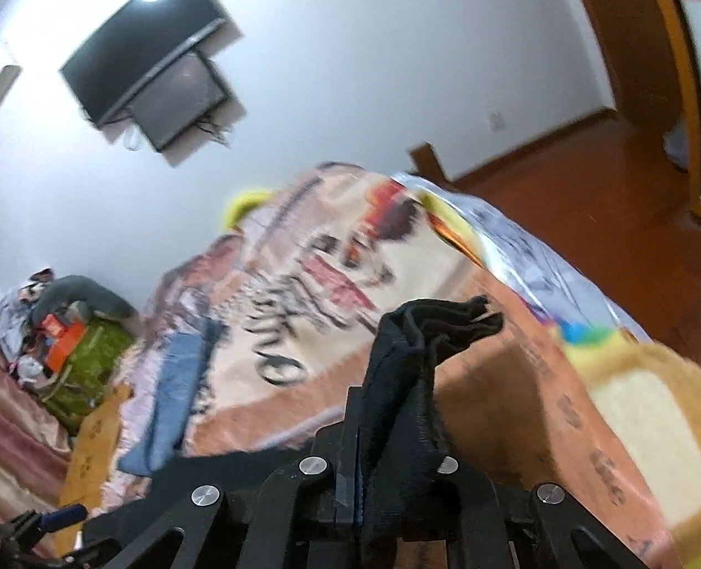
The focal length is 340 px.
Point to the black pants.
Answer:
(409, 370)

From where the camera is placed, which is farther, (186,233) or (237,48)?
(186,233)

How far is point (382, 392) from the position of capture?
0.291ft

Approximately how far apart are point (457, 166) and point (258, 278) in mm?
1303

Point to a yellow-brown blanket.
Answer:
[687, 475]

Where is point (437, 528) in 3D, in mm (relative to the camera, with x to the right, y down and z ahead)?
(20, 57, 64)

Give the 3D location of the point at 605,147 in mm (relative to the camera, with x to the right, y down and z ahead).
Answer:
(1287, -752, 1309)

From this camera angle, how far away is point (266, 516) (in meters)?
0.058

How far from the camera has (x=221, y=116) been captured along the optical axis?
1.302 metres

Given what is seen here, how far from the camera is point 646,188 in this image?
0.977 m

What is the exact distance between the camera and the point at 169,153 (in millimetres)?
1328

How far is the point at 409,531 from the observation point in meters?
0.065

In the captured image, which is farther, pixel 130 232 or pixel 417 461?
pixel 130 232

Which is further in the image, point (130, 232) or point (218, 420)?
point (130, 232)

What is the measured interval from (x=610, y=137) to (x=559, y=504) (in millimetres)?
2059

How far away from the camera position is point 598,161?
1257mm

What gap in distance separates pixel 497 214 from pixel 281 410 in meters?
0.391

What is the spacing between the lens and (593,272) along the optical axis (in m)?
0.896

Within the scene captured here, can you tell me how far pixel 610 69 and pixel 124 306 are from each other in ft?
9.797
